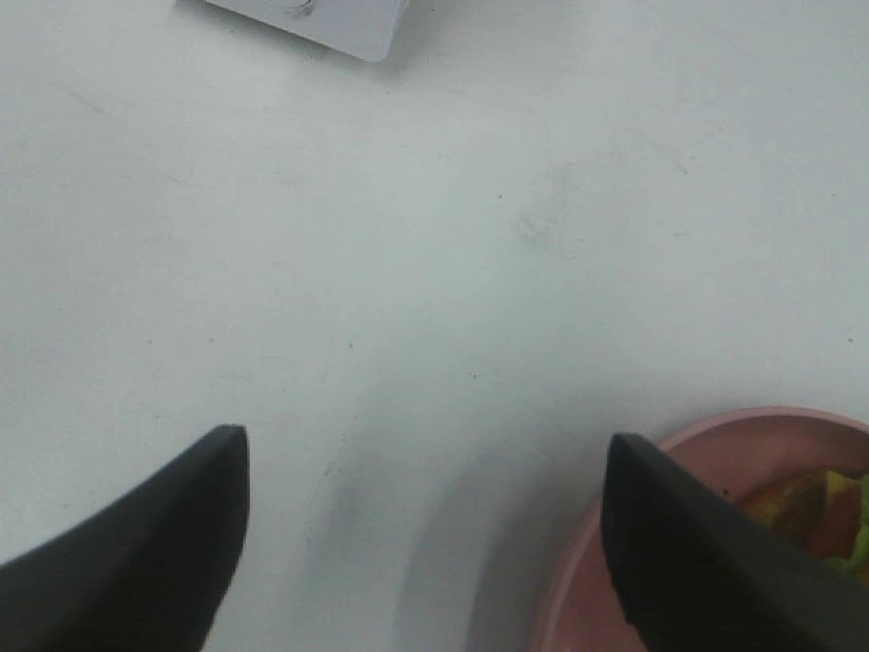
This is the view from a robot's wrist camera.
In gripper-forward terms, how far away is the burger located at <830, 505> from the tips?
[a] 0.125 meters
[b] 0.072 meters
b
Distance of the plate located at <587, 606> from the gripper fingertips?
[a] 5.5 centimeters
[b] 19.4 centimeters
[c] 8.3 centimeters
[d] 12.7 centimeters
d
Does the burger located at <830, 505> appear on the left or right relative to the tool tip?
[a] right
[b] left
a
